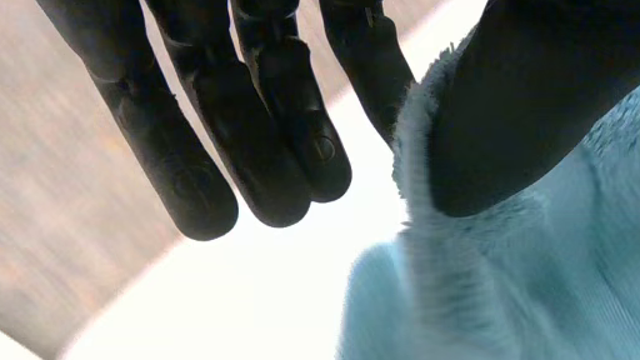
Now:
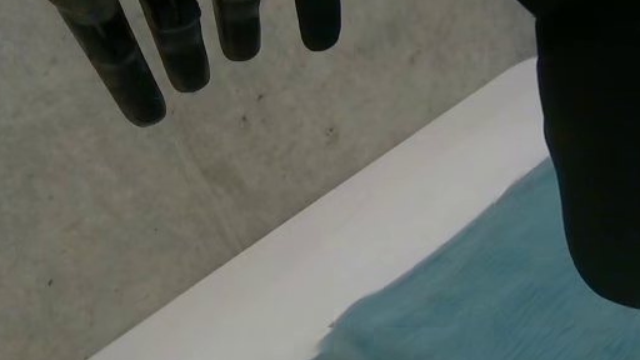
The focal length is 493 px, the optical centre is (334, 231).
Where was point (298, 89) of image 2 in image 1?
out of view
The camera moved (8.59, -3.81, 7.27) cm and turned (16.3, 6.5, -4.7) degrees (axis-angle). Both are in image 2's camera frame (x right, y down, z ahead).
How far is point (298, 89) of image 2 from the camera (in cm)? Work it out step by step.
In image 1: out of view, so can't triangulate
Depth ≈ 70.0 cm
